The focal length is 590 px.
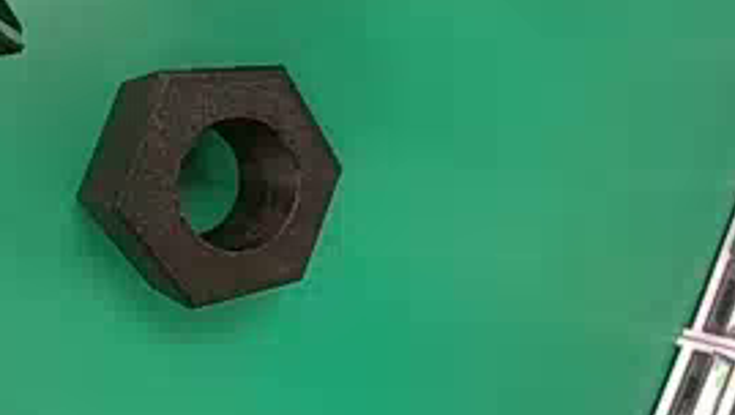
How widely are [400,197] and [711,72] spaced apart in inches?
14.41

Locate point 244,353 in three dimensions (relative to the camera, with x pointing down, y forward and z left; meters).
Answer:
(0.072, 0.281, 0.061)

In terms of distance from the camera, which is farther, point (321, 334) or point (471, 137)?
point (471, 137)

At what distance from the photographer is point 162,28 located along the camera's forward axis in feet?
0.798

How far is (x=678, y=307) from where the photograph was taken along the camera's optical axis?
1.839ft

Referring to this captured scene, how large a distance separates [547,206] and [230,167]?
24.5 centimetres

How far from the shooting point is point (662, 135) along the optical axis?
1.677 ft

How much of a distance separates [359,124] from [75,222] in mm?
151

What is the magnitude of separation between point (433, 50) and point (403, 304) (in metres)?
0.145

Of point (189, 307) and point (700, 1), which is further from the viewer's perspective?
point (700, 1)

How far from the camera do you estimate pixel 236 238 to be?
23.8cm

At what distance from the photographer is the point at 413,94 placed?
0.337m

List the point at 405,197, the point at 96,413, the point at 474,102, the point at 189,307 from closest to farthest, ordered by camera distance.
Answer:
the point at 189,307 < the point at 96,413 < the point at 405,197 < the point at 474,102

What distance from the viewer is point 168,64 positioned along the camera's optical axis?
24.6cm

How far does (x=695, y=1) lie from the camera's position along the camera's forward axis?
52.1 cm

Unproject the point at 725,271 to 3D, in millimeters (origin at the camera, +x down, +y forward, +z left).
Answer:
(60, 575, -322)

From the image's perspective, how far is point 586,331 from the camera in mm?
471

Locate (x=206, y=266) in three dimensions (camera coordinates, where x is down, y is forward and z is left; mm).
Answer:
(21, 209, 59)

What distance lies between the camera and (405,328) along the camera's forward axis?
1.144 feet

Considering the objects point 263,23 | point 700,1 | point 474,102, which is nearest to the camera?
point 263,23

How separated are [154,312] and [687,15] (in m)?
0.482

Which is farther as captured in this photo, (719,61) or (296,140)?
(719,61)

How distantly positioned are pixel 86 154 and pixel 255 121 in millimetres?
71
